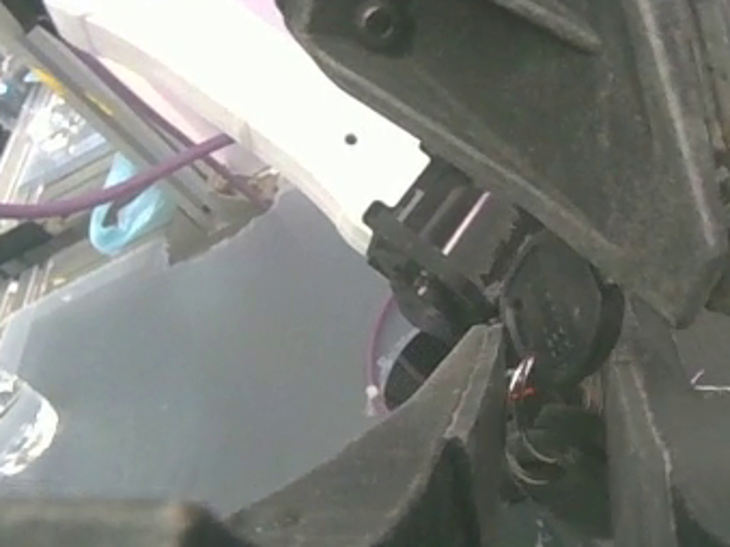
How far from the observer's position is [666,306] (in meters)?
0.105

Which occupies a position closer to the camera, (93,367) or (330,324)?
(330,324)

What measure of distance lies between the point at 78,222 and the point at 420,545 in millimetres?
948

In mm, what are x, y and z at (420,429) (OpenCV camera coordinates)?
(6, 16, 99)

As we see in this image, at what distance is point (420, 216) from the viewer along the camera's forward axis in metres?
0.456

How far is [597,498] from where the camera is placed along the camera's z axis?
0.473m

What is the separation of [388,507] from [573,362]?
0.058 metres

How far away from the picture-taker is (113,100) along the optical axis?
0.730 meters

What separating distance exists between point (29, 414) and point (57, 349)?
0.084 metres

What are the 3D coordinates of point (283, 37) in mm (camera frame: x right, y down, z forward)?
(-39, -116, 473)

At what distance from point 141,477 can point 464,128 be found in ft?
1.982

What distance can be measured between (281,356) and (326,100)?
0.266 metres

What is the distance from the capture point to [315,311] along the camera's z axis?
698 mm

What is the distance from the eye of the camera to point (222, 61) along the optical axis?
0.469 m

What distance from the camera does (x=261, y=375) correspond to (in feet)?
2.256

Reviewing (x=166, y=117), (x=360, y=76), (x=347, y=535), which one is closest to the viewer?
(x=347, y=535)

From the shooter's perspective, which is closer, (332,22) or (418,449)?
(418,449)

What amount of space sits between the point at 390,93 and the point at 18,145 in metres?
1.012

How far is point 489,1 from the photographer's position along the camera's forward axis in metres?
0.132

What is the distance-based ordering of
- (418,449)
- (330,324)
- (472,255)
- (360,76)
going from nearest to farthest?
(418,449)
(360,76)
(472,255)
(330,324)

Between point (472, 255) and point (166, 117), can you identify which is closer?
point (472, 255)

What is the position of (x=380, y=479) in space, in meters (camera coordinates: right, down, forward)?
(0.002, 0.018, 0.086)

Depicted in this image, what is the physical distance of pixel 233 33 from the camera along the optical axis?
1.546 ft
